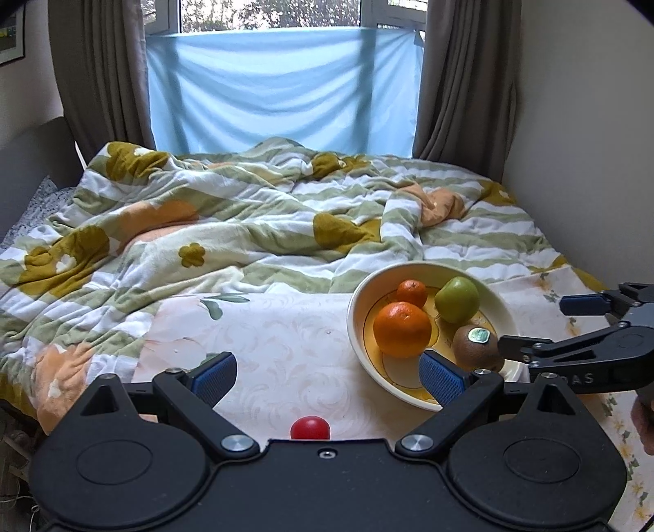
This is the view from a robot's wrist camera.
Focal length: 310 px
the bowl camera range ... 279 millimetres
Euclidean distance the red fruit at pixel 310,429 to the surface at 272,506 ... 190 millimetres
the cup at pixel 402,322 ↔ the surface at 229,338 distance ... not in the image
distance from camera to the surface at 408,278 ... 356 millimetres
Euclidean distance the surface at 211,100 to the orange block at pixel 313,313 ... can't see any orange block
